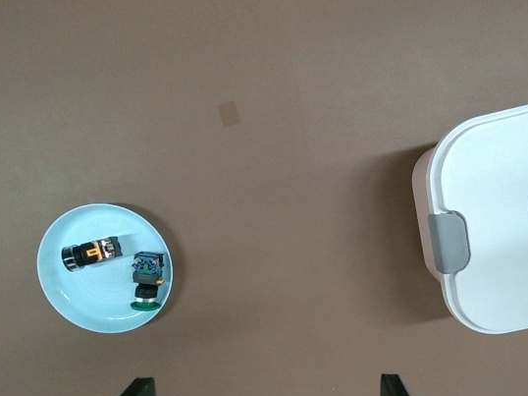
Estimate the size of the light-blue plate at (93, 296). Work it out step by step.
True size ~ 18.4 cm
Edge pixels: (37, 268), (171, 268)
Size in pixels = 171 - 37 = 134 px
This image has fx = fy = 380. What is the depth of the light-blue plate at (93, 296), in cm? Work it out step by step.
Distance from the camera = focal length * true size / size in pixels = 380 * 18.4 / 134 = 52.2 cm
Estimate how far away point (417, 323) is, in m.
0.568
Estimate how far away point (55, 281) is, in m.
0.539
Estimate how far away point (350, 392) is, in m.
0.585
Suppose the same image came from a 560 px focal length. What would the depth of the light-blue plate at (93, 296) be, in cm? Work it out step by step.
Distance from the camera = focal length * true size / size in pixels = 560 * 18.4 / 134 = 76.9 cm
